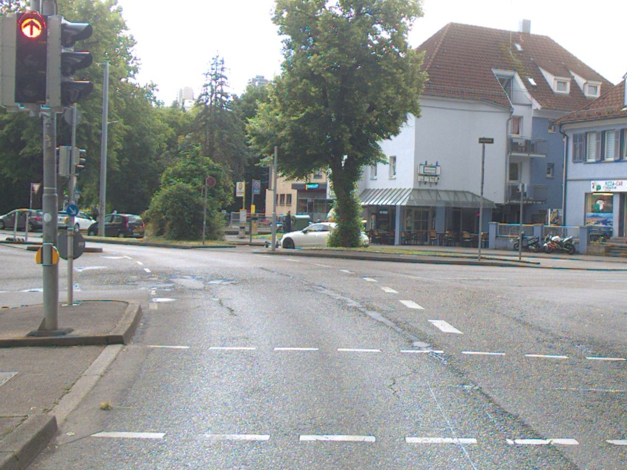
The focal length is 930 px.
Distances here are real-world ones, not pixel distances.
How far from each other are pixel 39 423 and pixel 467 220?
60761 mm

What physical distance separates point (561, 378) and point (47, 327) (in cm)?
568

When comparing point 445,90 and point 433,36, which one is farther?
point 433,36

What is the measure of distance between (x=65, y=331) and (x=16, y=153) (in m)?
67.2

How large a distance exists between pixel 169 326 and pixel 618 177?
1645 inches

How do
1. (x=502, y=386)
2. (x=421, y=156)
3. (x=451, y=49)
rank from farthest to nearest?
(x=451, y=49), (x=421, y=156), (x=502, y=386)

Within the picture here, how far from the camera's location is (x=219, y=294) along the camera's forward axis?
17.3m

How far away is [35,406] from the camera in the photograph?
7193 mm

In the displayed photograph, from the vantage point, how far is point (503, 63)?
2413 inches

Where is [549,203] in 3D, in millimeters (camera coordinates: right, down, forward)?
(15618, -2008, 60108)

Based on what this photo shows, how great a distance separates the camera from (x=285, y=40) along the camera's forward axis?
35.6 metres

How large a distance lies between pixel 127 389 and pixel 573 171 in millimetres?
48337

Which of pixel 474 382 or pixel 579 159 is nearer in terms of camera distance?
pixel 474 382

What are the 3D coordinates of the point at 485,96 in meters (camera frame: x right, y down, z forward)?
(10.85, -8.35, 57.65)

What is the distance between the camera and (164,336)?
11.3m

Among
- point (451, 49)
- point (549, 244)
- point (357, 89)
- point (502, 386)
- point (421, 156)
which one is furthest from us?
point (451, 49)

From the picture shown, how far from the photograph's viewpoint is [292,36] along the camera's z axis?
1386 inches

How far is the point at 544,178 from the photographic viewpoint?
59891 millimetres

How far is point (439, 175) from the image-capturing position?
56.6m

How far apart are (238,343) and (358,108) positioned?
26.8 metres

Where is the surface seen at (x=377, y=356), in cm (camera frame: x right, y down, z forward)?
(67, 123, 977)

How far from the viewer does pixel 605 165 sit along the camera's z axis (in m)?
50.5

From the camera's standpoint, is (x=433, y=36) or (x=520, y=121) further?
(x=433, y=36)
